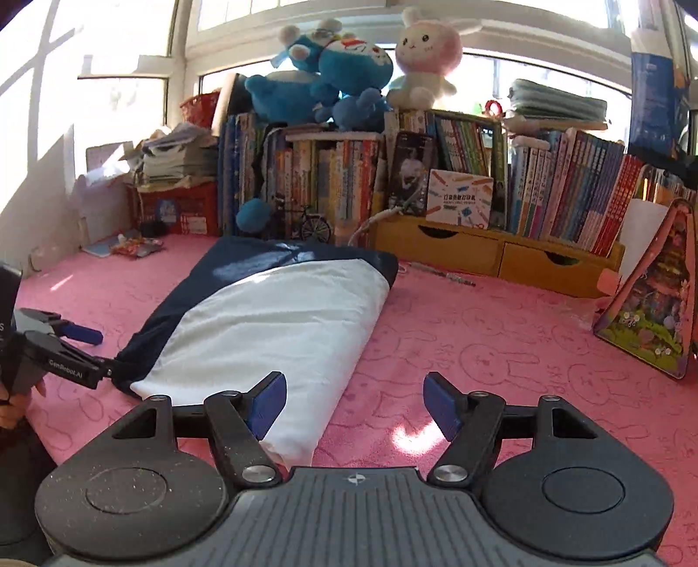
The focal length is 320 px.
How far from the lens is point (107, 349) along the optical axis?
0.252 meters

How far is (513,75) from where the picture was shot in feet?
1.772

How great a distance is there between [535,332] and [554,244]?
0.169 metres

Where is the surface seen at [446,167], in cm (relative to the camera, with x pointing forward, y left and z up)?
(55.4, -16.6, 24.5)

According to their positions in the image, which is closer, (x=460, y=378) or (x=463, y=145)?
(x=460, y=378)

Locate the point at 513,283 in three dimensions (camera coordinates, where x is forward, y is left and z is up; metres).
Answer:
(0.570, -0.297, 0.032)

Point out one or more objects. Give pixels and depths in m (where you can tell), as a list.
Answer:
- garment (278, 319): 0.281 m
- pink triangular case (655, 305)

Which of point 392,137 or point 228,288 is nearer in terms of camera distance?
point 228,288

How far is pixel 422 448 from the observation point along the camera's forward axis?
0.787 feet

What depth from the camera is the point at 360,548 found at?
1.51 inches

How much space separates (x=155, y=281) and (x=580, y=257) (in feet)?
2.300

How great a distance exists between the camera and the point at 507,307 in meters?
0.534

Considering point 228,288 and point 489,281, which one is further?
point 489,281

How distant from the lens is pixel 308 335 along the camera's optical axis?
271mm

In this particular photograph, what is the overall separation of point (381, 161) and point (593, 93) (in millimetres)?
548

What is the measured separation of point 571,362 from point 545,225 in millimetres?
247

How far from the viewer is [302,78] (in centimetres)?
52.4

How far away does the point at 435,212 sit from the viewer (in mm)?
542
